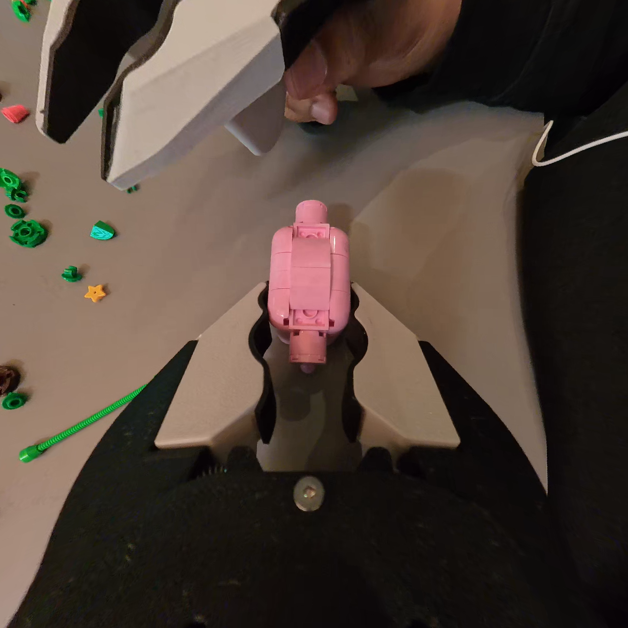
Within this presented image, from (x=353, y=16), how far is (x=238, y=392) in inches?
5.68

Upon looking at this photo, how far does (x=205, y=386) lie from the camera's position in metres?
0.077

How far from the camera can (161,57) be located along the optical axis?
0.068 m

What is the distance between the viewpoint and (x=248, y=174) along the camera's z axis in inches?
6.91

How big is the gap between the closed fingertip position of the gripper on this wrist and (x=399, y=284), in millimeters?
55

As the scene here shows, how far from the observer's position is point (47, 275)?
5.86 inches

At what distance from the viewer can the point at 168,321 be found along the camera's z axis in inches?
5.83

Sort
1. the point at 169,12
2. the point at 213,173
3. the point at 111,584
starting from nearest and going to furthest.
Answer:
the point at 111,584 → the point at 169,12 → the point at 213,173

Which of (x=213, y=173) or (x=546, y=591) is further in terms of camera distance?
(x=213, y=173)

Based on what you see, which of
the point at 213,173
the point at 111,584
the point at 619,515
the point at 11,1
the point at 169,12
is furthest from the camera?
the point at 11,1

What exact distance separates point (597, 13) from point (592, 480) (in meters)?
0.284

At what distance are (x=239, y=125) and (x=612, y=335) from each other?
196 millimetres

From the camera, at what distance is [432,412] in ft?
0.229

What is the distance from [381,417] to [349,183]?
16.1 cm

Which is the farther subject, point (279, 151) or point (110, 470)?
point (279, 151)

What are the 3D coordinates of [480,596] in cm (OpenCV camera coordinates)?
(2.5, 4.2, 3.9)

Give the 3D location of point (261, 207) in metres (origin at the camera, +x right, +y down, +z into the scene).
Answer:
(-0.034, -0.069, 0.170)

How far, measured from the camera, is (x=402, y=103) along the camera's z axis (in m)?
0.215

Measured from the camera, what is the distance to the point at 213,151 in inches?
7.00

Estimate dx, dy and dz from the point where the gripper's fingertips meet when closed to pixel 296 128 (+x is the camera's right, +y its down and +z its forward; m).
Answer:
(-0.013, -0.119, 0.037)

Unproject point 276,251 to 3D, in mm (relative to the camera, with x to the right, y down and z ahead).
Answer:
(-16, -27, 113)

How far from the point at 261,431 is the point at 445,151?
0.223m

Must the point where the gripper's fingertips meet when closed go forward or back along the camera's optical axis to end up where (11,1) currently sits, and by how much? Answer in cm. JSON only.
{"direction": "forward", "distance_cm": 4.2}

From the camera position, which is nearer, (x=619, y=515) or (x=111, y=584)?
(x=111, y=584)

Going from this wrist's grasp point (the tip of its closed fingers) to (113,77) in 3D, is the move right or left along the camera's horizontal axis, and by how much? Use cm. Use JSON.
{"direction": "left", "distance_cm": 6.6}

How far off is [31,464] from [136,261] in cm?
11.1

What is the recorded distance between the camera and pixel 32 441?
0.129 metres
